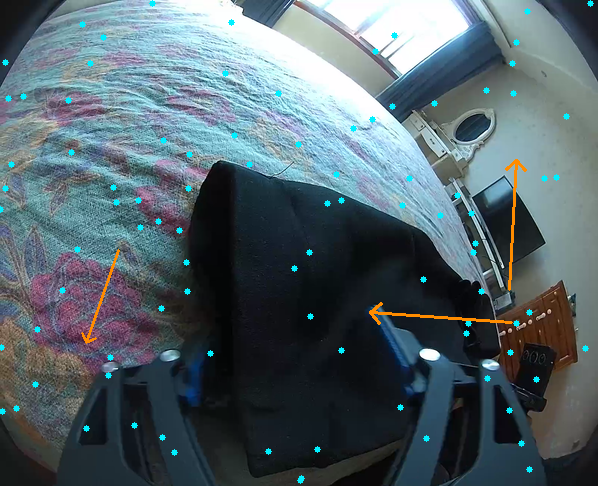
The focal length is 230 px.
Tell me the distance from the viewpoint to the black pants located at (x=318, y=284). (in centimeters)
11.4 cm.

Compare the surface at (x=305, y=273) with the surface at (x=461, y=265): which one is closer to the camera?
The surface at (x=305, y=273).

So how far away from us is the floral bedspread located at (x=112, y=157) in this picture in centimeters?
9.7 cm.

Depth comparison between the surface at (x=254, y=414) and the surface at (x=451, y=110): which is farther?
The surface at (x=451, y=110).

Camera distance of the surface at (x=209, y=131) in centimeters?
16.6 cm.

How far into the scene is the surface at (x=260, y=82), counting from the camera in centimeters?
28.3 cm.

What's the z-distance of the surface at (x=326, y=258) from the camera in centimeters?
12.4 cm.

